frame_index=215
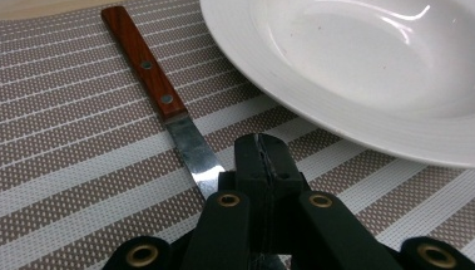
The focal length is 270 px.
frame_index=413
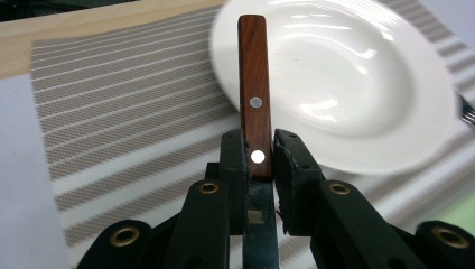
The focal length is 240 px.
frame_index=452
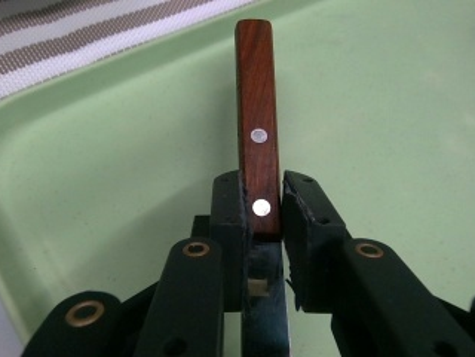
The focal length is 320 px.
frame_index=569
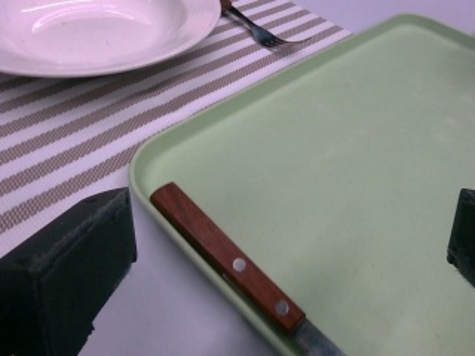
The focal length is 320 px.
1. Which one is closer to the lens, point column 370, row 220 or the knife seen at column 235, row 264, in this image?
the knife seen at column 235, row 264
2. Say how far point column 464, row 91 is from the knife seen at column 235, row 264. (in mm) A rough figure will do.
~272 millimetres
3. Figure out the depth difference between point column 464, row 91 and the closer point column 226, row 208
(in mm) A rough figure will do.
~96 millimetres
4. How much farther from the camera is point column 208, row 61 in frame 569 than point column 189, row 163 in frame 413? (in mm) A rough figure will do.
100 millimetres
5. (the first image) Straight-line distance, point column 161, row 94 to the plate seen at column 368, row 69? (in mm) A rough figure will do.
~125 millimetres
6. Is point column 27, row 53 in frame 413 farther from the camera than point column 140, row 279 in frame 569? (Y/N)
Y
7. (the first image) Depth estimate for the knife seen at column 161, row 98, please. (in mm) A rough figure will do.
~133 millimetres
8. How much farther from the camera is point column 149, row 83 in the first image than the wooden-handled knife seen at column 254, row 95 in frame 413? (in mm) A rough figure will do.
33 millimetres
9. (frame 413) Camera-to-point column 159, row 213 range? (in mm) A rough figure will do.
~159 millimetres
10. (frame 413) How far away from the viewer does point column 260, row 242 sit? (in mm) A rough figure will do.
~83 millimetres
